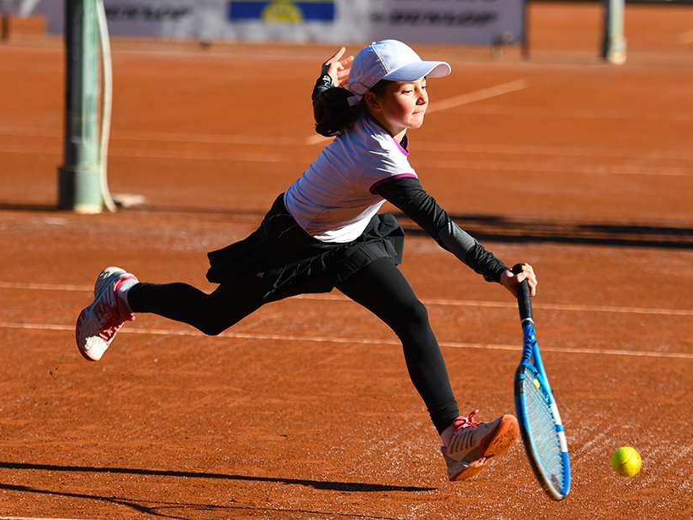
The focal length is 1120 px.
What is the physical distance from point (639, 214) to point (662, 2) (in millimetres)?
46853

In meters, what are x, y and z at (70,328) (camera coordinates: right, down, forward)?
(-1.77, 0.44, 7.16)

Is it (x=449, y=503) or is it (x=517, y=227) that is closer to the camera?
(x=449, y=503)

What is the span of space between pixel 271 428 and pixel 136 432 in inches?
25.6

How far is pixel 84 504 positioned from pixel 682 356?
4.03 meters

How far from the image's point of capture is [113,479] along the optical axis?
4719 millimetres

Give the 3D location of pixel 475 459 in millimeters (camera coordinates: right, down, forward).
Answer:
(495, 765, 4285)

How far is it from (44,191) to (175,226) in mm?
2683

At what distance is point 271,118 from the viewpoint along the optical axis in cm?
1863

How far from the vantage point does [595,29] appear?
136 feet

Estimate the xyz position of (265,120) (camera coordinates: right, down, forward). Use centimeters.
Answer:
(-134, -229, 1841)

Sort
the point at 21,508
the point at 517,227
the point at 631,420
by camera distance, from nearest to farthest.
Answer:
the point at 21,508
the point at 631,420
the point at 517,227

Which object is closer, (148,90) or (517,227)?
(517,227)

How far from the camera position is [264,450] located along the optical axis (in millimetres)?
5133

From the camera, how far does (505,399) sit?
6.02 meters

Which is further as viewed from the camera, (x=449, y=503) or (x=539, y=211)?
(x=539, y=211)

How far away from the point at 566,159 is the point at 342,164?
38.5 ft

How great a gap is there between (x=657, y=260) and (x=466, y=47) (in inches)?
754

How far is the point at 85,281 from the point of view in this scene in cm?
849

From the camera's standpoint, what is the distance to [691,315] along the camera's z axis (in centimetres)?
804

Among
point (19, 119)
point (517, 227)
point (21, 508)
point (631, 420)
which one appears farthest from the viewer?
point (19, 119)

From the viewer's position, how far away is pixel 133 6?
24.2 m

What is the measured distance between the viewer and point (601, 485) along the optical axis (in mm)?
4816
